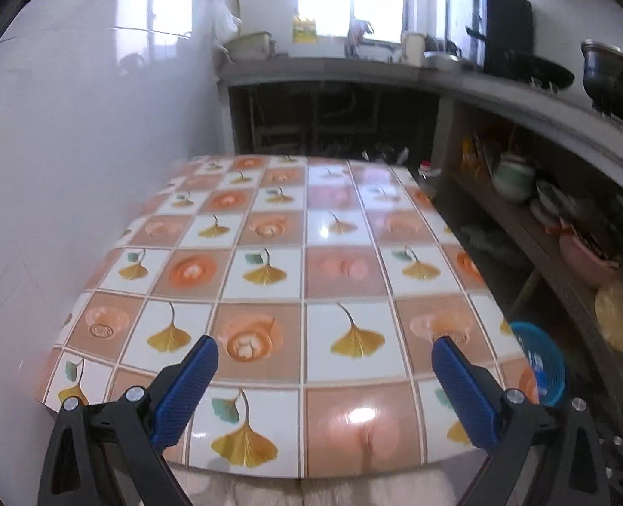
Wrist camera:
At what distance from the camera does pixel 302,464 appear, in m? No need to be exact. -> Approx. 0.15 meters.
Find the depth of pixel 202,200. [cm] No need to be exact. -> Approx. 48 centimeters.
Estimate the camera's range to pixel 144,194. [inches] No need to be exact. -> Approx. 20 inches.
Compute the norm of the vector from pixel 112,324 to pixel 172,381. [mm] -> Approx. 260 millimeters.
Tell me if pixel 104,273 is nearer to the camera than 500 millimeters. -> Yes.
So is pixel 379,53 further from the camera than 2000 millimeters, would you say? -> No.
